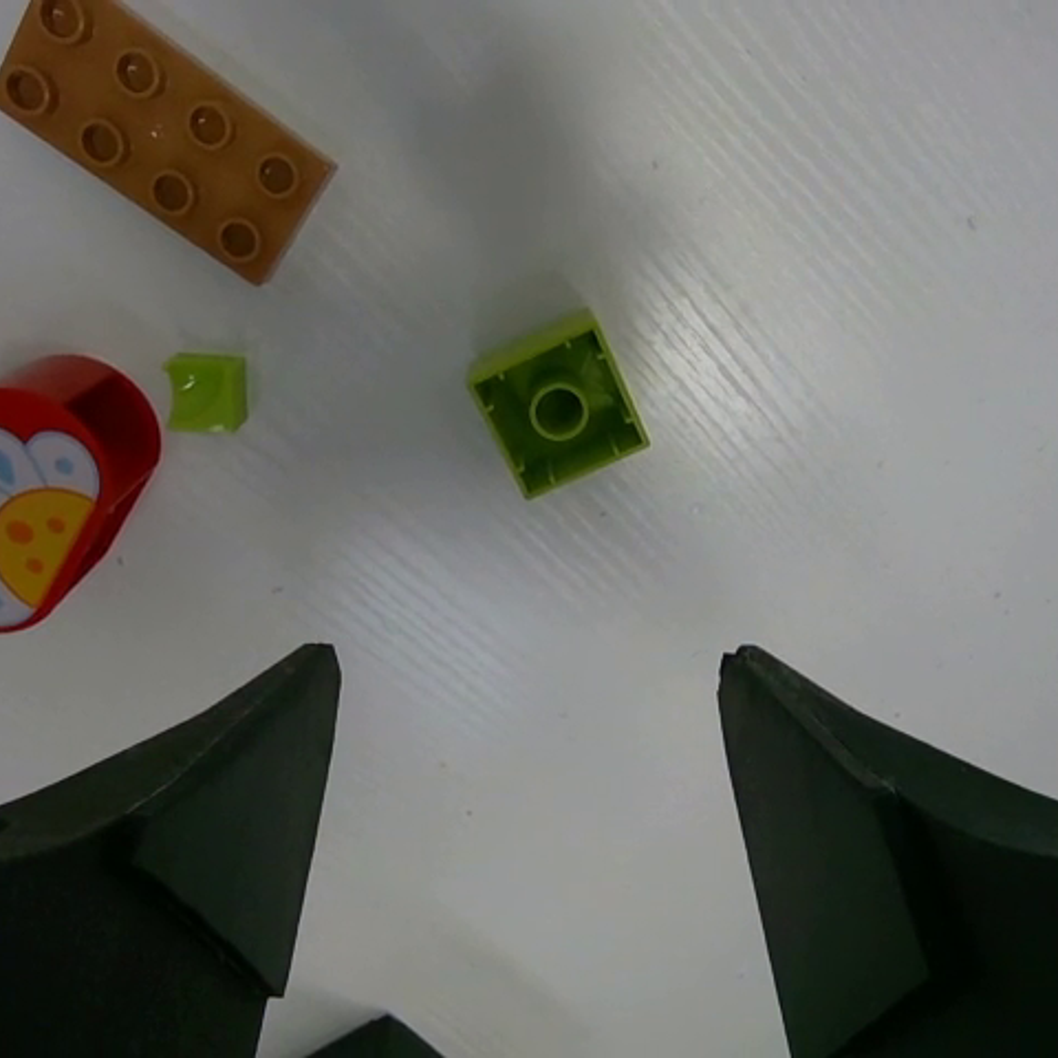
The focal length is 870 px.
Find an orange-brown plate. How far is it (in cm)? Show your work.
Pixel: (159, 133)
Edges: (115, 190), (201, 65)
Apparent size = sqrt((201 - 115)^2 + (190 - 65)^2) = 152 px
Physical size ≈ 3.2 cm
Depth = focal length * physical size / apparent size = 870 * 3.2 / 152 = 18.3 cm
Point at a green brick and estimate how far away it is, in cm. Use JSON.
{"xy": [560, 404], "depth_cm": 20.1}
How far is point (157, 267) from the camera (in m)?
0.198
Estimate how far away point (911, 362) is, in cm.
21.6
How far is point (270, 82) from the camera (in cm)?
18.4
